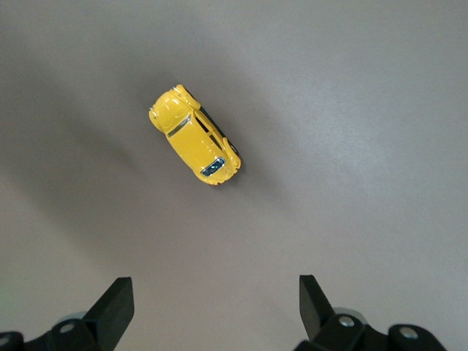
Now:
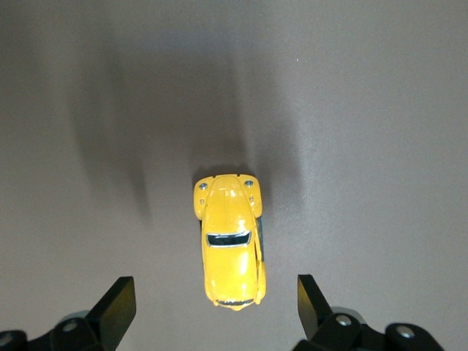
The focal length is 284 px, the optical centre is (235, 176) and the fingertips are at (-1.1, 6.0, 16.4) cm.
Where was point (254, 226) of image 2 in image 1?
[192, 111]
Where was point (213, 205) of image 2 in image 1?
[161, 114]
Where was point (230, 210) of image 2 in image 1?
[171, 110]
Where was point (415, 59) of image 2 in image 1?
out of view
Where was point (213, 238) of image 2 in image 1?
[171, 132]
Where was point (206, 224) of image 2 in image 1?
[163, 128]
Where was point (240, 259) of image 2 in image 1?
[192, 132]
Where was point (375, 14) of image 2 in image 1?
out of view
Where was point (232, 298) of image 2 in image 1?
[208, 162]
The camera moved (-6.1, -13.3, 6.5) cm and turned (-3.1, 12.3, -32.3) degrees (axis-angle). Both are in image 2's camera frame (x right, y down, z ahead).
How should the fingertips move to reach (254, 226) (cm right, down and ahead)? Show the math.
Match in image 1: (192, 111)
Lens distortion: small
Without the rotation = (192, 111) rotated by (3.1, -12.3, 32.3) degrees = (178, 61)
Parallax in y = 61 - 226 = -165 px
Pixels from centre = 61 - 176 = -115 px
Depth = (focal length * move down - pixels from centre * move ahead) / parallax = (284 * (-13.3) - (-115) * 6.5) / (-165) = (-3777.2 - (-747.5)) / (-165) = -3029.7 / (-165) = 18.4 cm
Right of the camera = (x - centre x) * depth / focal length = (254 - 235) * 18.4 / 284 = 1.2 cm
Down from the camera = (y - centre y) * depth / focal length = (226 - 176) * 18.4 / 284 = 3.2 cm
From the fingertips = (right, down, depth) - fingertips = (1.2, 3.2, 18.4) - (-1.1, 6.0, 16.4) = (2.3, -2.8, 2.0) cm
Would closing now pinch that exact spot? no
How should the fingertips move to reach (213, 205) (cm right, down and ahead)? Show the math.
Match in image 1: (161, 114)
Lens distortion: small
Without the rotation = (161, 114) rotated by (3.1, -12.3, 32.3) degrees = (147, 43)
Parallax in y = 43 - 205 = -162 px
Pixels from centre = 43 - 176 = -133 px
Depth = (focal length * move down - pixels from centre * move ahead) / parallax = (284 * (-13.3) - (-133) * 6.5) / (-162) = (-3777.2 - (-864.5)) / (-162) = -2912.7 / (-162) = 18.0 cm
Right of the camera = (x - centre x) * depth / focal length = (213 - 235) * 18.0 / 284 = -1.4 cm
Down from the camera = (y - centre y) * depth / focal length = (205 - 176) * 18.0 / 284 = 1.8 cm
From the fingertips = (right, down, depth) - fingertips = (-1.4, 1.8, 18.0) - (-1.1, 6.0, 16.4) = (-0.3, -4.2, 1.6) cm
Would closing now pinch that exact spot? no
